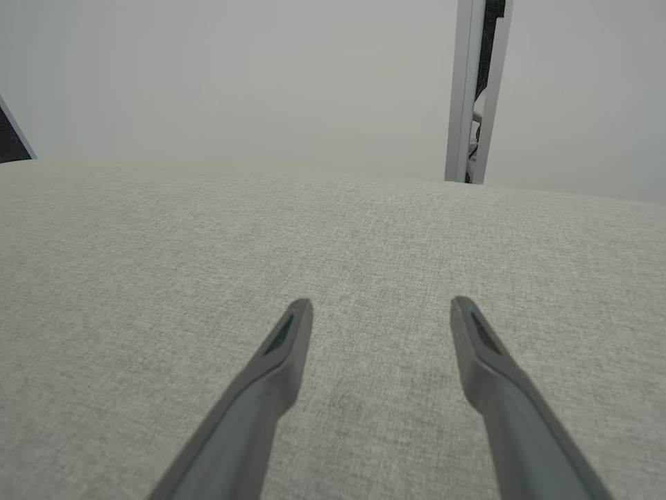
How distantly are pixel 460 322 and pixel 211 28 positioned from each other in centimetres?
64.6

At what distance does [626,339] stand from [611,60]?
45.8 centimetres

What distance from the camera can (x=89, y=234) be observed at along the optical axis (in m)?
0.243

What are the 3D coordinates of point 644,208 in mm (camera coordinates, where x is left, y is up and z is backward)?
(-232, 32, -230)

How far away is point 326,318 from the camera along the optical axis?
150 millimetres

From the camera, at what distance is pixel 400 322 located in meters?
0.144

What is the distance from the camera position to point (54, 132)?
83.3 cm

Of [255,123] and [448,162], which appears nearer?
[448,162]

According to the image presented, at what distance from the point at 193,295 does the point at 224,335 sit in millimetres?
36

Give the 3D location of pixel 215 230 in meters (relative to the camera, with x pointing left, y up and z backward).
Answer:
(0.073, 0.011, -0.227)

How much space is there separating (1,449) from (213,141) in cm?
64.4

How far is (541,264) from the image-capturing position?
0.560ft

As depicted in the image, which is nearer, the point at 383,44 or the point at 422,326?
the point at 422,326

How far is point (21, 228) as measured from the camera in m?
0.264

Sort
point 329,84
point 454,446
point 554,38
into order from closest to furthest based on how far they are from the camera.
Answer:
point 454,446 → point 554,38 → point 329,84

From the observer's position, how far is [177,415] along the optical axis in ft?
0.397

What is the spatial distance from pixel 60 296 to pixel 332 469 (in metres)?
0.168

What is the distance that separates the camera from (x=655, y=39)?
37.5 cm

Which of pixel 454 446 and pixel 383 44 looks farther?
pixel 383 44

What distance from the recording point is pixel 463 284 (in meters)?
0.161

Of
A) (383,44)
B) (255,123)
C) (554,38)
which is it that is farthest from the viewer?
(255,123)

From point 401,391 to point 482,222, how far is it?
141 mm

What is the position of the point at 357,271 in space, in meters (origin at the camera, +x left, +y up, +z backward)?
(-0.013, -0.011, -0.178)
